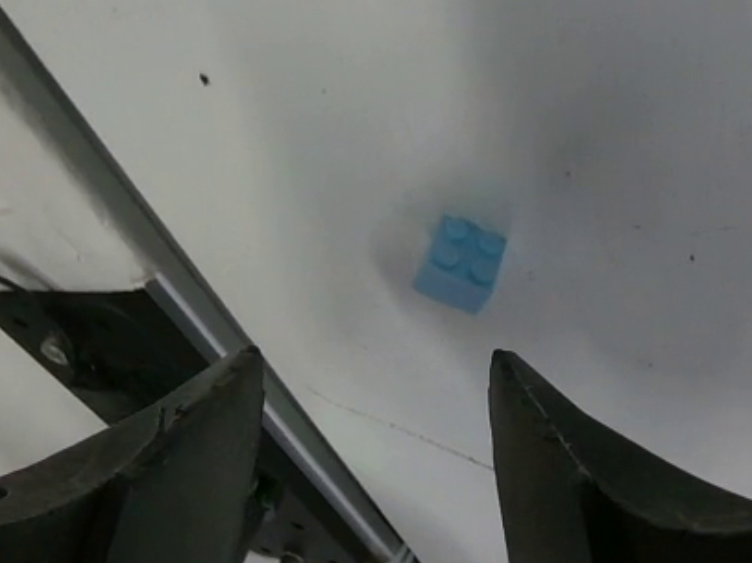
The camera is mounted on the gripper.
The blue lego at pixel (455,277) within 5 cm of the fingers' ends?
yep

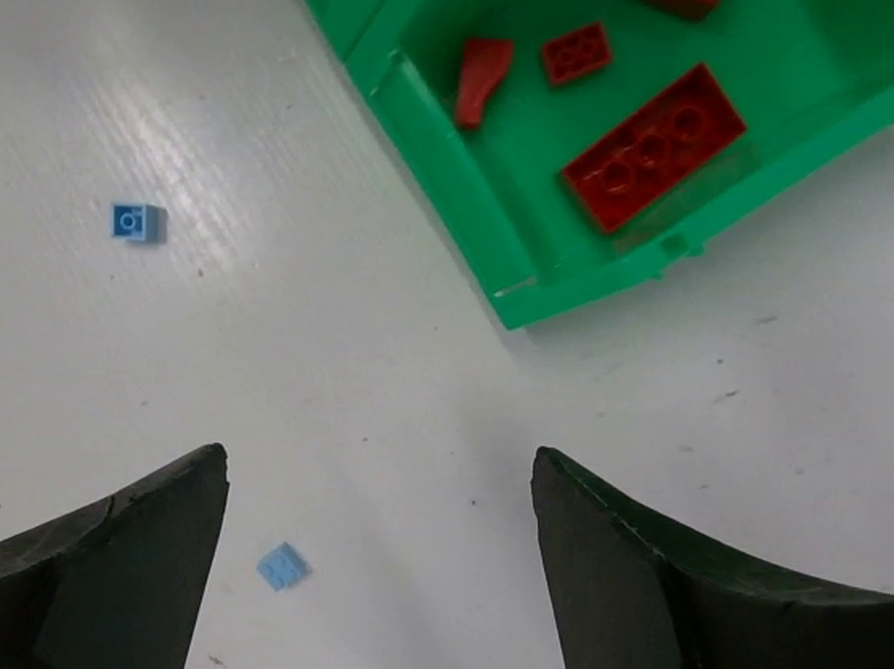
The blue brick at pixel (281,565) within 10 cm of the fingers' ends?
nope

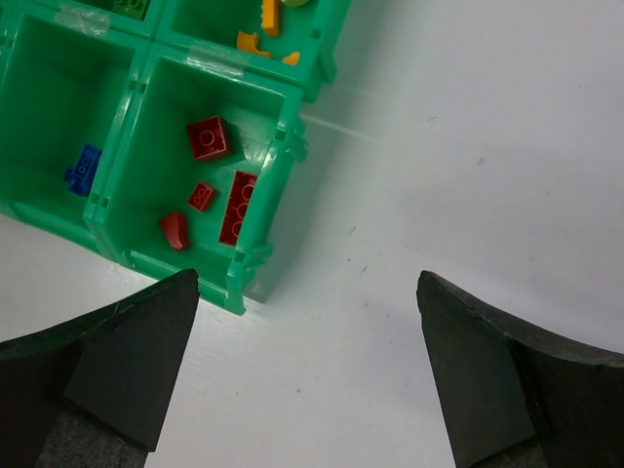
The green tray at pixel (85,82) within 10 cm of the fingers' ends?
nope

